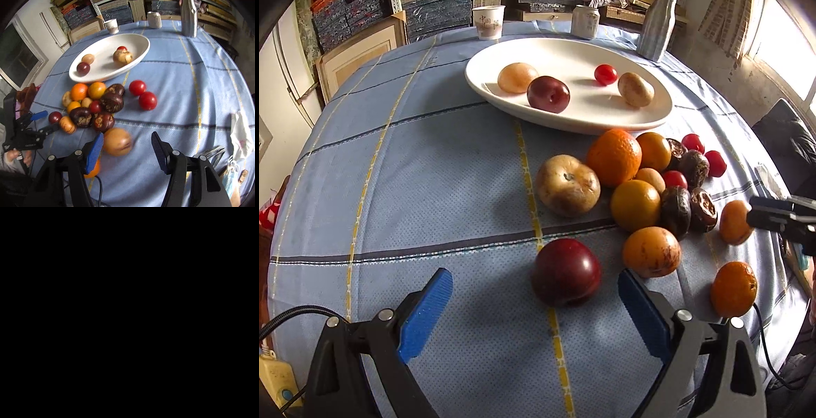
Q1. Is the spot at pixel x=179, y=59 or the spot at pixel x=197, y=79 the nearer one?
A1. Out of the spot at pixel x=179, y=59 and the spot at pixel x=197, y=79, closest to the camera is the spot at pixel x=197, y=79.

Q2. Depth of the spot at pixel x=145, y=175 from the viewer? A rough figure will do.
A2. The depth of the spot at pixel x=145, y=175 is 12 centimeters.

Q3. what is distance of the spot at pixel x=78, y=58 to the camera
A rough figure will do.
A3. The spot at pixel x=78, y=58 is at a depth of 29 centimeters.

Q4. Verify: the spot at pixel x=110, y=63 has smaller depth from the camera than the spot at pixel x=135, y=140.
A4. No

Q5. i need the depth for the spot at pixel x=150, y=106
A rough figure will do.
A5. The estimated depth of the spot at pixel x=150, y=106 from the camera is 15 centimeters.

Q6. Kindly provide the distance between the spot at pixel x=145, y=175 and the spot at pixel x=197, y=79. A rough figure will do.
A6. The spot at pixel x=145, y=175 and the spot at pixel x=197, y=79 sit about 21 centimeters from each other.

